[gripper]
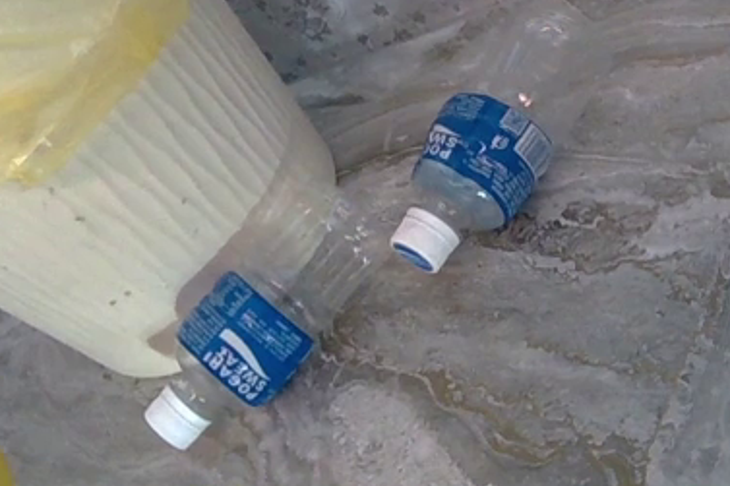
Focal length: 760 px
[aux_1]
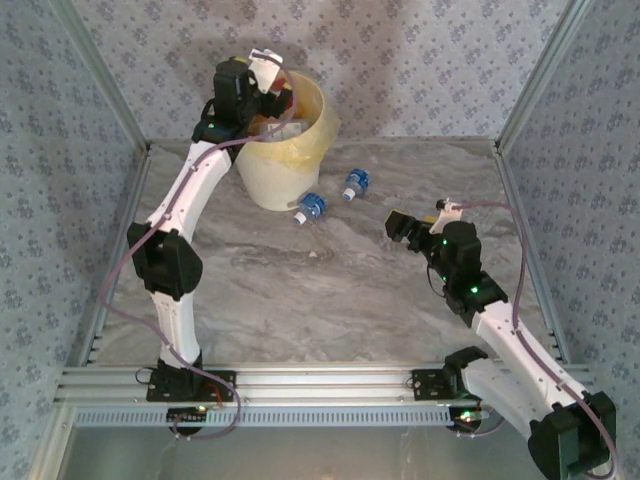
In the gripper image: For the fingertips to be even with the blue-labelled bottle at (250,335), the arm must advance 25 cm.
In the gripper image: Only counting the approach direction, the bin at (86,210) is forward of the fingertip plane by 26 cm.
